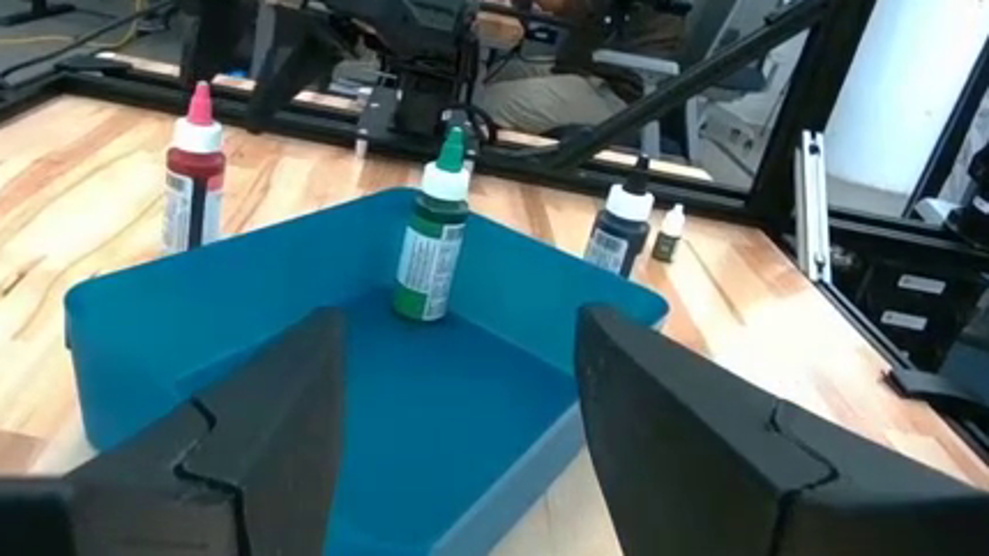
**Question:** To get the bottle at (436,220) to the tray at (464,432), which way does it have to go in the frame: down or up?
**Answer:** Down

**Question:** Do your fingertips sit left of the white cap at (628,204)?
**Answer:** Yep

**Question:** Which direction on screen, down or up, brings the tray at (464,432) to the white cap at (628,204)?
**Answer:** Up

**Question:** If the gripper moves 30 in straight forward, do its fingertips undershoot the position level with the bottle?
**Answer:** Nope

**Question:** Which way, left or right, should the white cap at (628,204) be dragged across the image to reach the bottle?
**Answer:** Left

